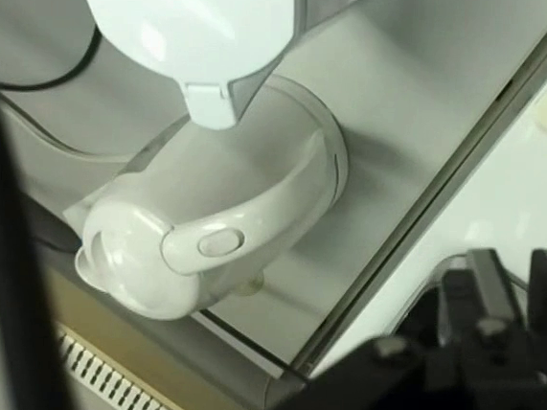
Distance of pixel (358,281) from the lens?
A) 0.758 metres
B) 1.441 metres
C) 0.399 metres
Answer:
A
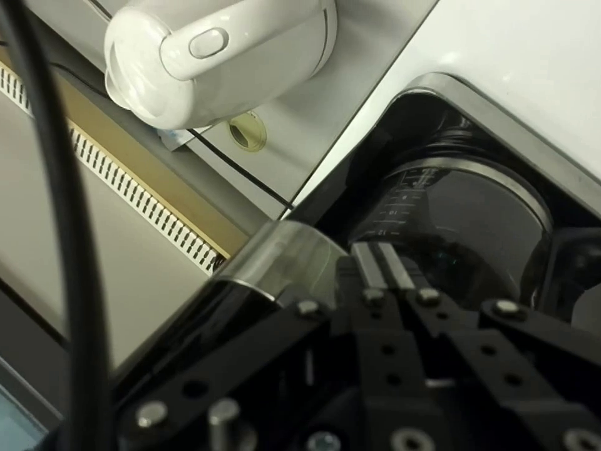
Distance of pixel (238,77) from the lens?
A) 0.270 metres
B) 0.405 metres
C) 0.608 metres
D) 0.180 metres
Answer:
B
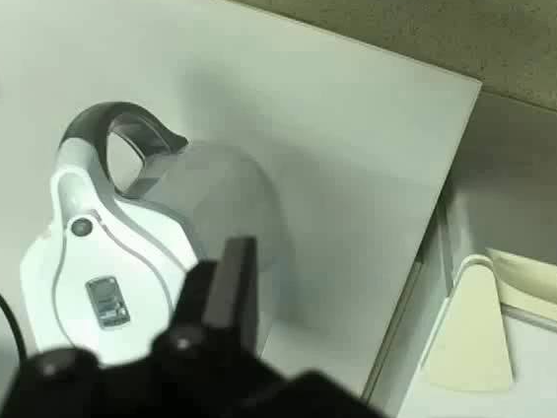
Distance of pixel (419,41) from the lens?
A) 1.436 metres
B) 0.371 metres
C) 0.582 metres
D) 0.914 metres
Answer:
A
